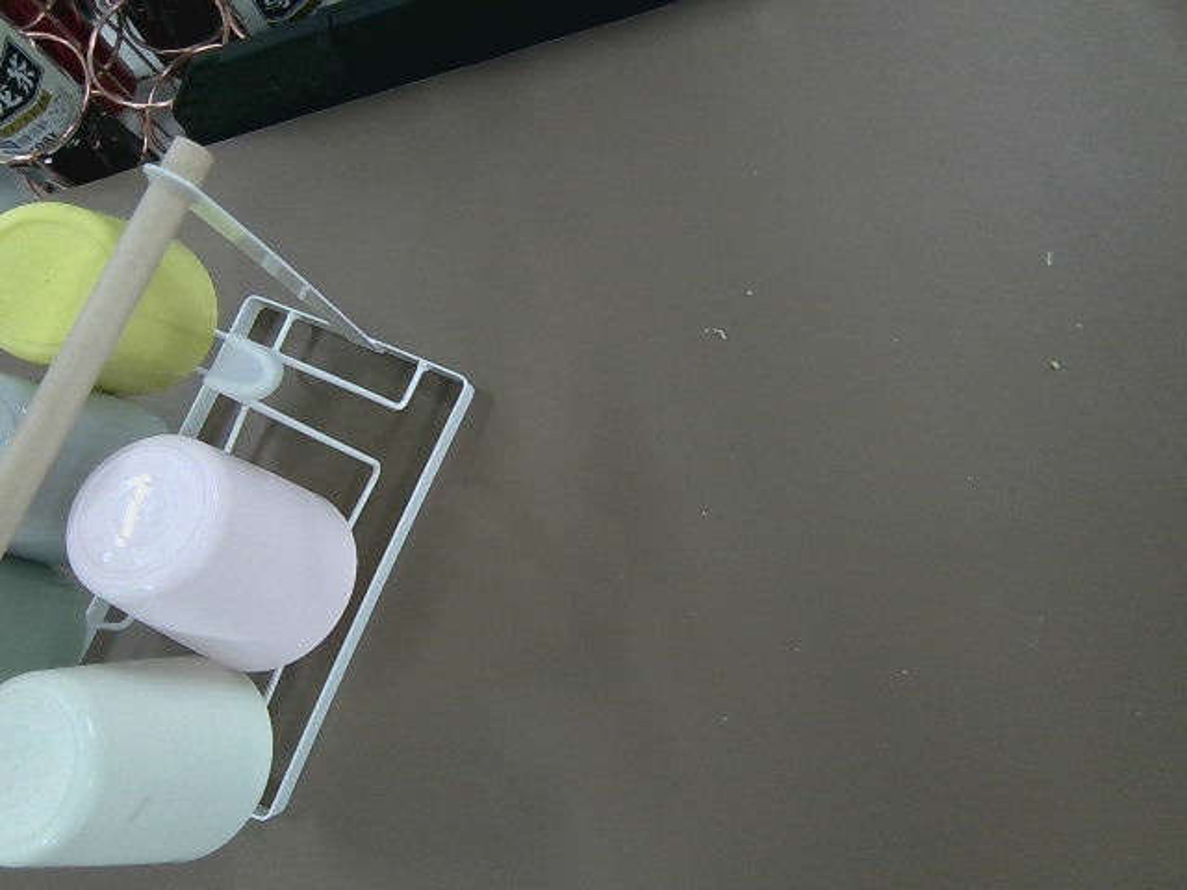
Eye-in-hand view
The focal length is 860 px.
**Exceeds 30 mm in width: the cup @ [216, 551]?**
yes

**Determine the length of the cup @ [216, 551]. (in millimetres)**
100 mm

